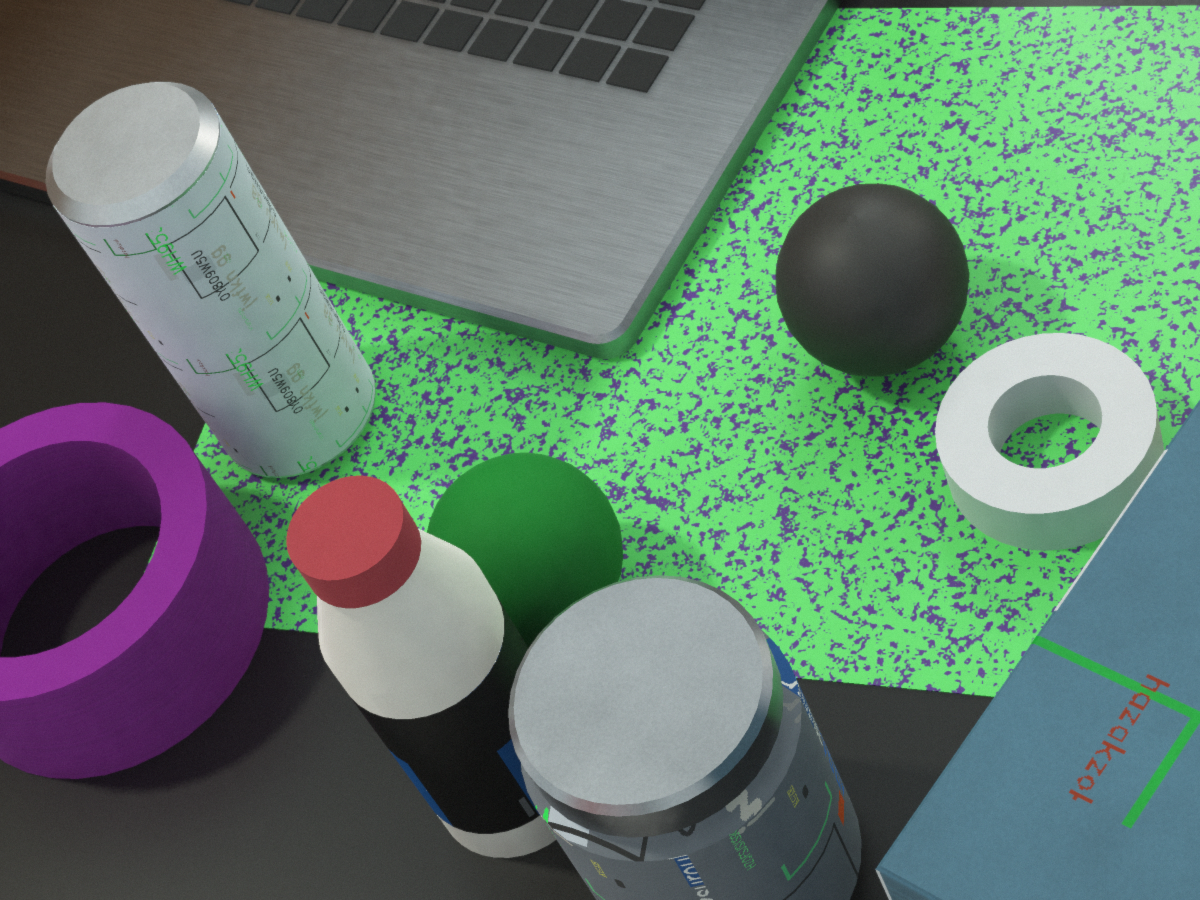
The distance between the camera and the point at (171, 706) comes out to 0.74 meters.
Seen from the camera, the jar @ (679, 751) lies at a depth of 0.59 meters.
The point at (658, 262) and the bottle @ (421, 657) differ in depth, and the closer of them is the bottle @ (421, 657).
